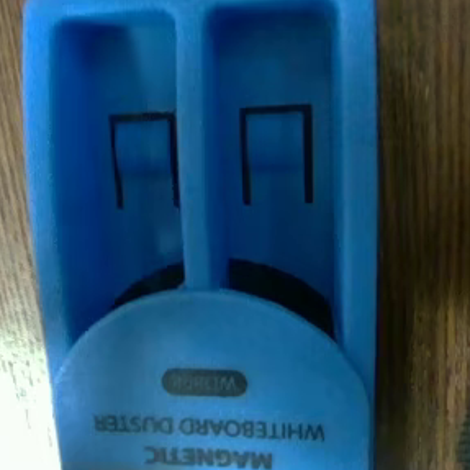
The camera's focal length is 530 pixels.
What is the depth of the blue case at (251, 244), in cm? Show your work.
Real size: about 5.1 cm
Opposite edges: (33, 248), (375, 242)
Size in the image = sqrt((375 - 33)^2 + (248 - 242)^2) = 342 px
Depth = focal length * real size / size in the image = 530 * 5.1 / 342 = 7.9 cm
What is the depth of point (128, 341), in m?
0.079
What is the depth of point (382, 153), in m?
0.097
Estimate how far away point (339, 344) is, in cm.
7.7
